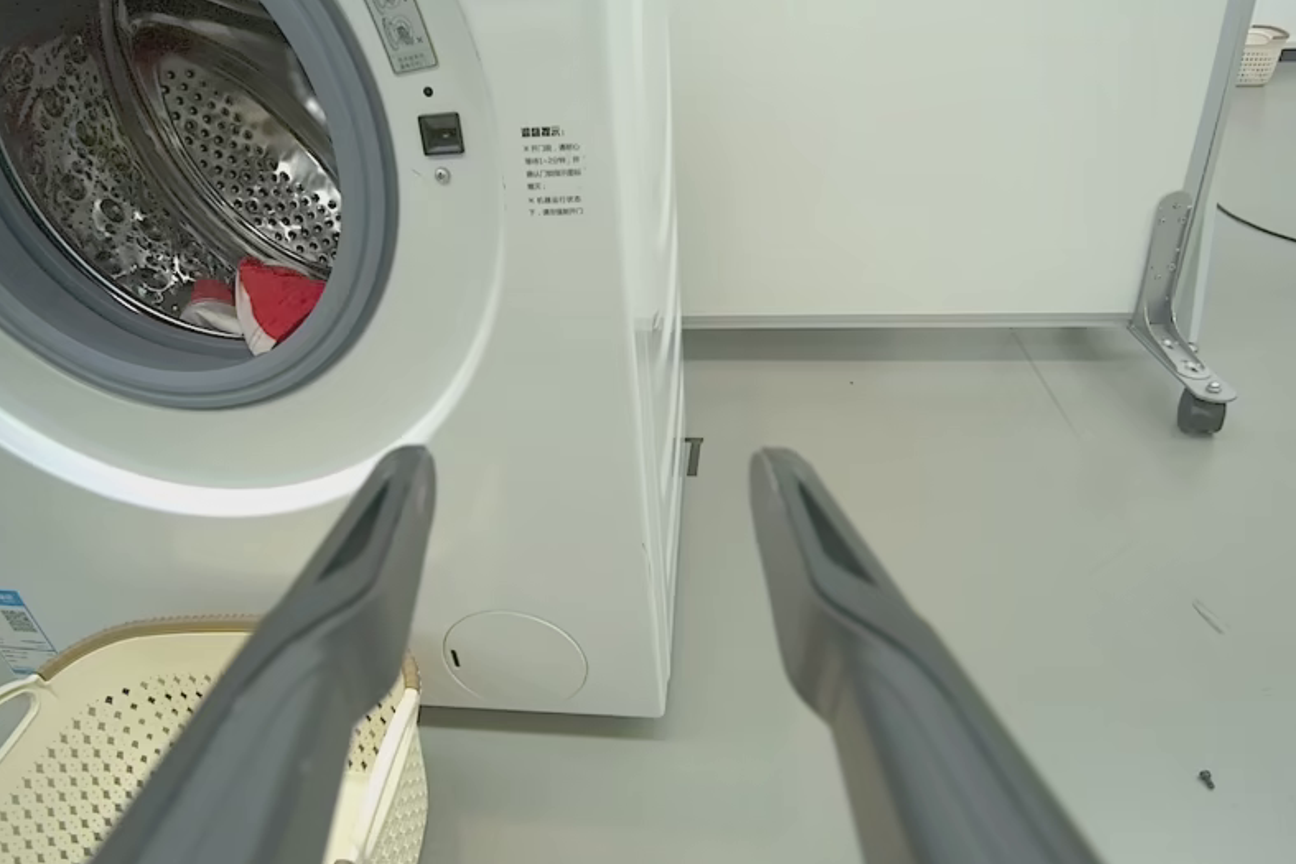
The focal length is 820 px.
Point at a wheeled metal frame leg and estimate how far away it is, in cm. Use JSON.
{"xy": [1199, 417], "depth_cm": 84.4}
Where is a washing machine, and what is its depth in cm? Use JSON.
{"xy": [94, 132], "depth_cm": 70.1}
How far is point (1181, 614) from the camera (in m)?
0.658
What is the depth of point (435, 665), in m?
0.583
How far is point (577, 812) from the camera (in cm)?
55.5
